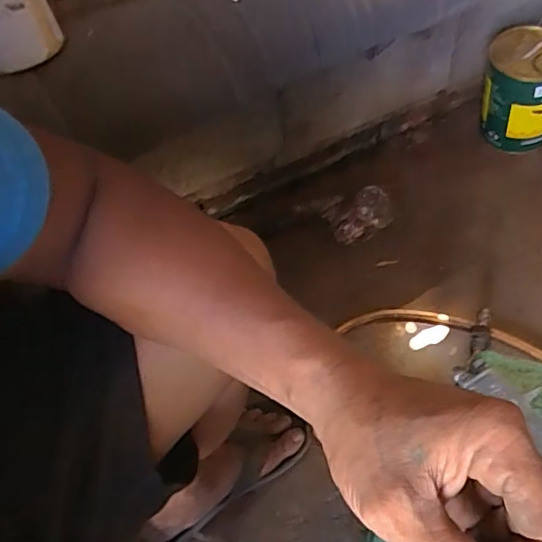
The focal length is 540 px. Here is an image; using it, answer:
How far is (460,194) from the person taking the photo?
1041 mm

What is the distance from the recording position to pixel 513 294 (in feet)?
2.97

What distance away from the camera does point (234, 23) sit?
0.71 metres

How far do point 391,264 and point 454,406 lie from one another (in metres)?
0.77

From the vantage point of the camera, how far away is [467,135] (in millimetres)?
1115

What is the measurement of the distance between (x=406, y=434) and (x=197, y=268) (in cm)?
16.6

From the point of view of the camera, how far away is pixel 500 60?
98.9cm

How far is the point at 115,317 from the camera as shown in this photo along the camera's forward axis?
396 mm

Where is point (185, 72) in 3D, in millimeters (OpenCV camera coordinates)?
(-98, -247, 692)

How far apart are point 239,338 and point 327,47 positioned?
0.60 metres

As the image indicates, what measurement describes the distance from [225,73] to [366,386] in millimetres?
535

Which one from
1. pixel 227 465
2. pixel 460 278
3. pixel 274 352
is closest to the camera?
pixel 274 352

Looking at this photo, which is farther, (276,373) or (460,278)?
(460,278)

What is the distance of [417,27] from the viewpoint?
2.508 ft

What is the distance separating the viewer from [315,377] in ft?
0.93

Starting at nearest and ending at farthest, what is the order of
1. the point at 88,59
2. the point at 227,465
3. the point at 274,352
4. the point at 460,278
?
the point at 274,352, the point at 88,59, the point at 227,465, the point at 460,278

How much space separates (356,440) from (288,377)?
0.06 m

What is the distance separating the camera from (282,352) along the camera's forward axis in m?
0.30

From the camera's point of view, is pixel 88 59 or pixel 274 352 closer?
pixel 274 352

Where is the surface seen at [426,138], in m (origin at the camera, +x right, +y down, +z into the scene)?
(0.346, -0.291, 1.135)

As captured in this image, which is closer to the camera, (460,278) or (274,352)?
(274,352)

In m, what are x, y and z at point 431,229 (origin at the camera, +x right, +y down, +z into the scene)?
(0.316, -0.082, 1.011)

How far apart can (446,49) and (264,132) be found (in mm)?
394
